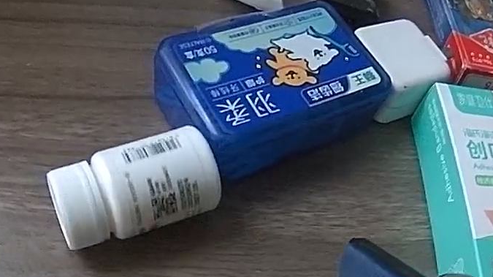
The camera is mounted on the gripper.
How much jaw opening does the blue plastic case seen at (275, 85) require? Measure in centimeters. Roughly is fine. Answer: Looks like 6 centimeters.
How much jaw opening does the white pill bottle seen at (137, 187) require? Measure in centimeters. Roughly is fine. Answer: Looks like 3 centimeters.
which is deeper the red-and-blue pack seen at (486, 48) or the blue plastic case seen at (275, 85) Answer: Farther: the red-and-blue pack
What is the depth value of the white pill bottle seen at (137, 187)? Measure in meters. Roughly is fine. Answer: Around 0.18 meters.
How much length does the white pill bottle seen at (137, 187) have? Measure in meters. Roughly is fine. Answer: That's around 0.06 meters.
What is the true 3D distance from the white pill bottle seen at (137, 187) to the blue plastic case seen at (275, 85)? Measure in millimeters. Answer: The distance is about 69 millimeters.
